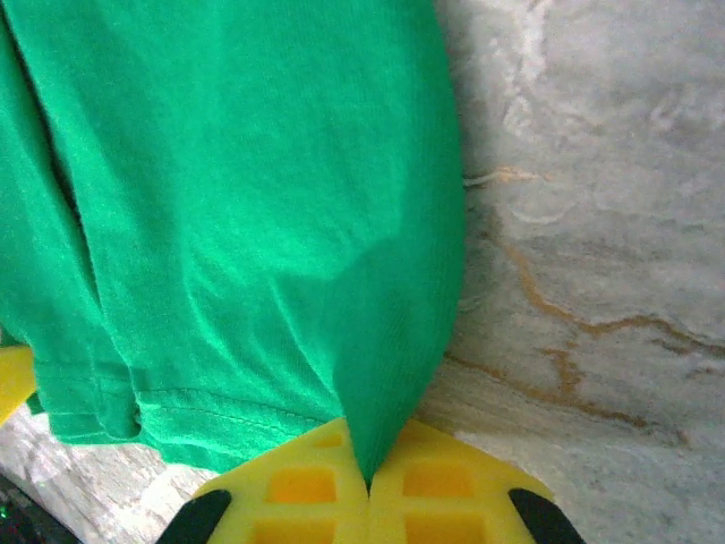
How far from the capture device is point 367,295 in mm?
84

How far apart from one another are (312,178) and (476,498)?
0.197ft

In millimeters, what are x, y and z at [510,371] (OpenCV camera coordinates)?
(25, 17, 77)

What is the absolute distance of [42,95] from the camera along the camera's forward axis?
124 mm

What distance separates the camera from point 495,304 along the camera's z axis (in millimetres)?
74

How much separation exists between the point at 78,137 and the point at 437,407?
116 millimetres

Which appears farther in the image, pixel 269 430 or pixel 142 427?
pixel 142 427

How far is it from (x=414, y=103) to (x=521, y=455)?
0.065 m

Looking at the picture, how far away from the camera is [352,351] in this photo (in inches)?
3.43

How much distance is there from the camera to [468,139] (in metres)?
0.068

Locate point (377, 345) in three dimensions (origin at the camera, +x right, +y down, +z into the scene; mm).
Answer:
(3, 13, 82)

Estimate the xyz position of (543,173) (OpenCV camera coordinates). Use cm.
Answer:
(2.6, -1.4, 6.3)

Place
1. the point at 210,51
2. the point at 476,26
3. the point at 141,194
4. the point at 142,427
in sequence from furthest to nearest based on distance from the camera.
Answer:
1. the point at 142,427
2. the point at 141,194
3. the point at 210,51
4. the point at 476,26

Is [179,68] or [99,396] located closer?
[179,68]

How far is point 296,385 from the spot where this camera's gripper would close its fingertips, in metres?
0.023

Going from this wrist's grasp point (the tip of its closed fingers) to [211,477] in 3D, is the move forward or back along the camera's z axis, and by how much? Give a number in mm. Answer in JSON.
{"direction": "forward", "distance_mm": 67}

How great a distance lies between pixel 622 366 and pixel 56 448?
33.0 centimetres

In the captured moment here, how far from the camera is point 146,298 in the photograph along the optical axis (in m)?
0.128

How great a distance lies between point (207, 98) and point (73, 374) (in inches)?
5.96

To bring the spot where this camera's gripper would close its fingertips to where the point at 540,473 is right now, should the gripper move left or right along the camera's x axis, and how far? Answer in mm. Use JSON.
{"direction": "right", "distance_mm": 31}

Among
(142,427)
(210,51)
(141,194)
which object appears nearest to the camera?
(210,51)

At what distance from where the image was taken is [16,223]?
17.3 cm

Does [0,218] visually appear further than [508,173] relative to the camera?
Yes

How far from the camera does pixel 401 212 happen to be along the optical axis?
0.076m

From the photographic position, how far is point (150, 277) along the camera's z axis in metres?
0.125

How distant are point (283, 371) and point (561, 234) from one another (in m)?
0.070

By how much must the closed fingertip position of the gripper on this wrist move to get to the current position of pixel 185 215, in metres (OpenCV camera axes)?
(-0.046, -0.049, 0.016)
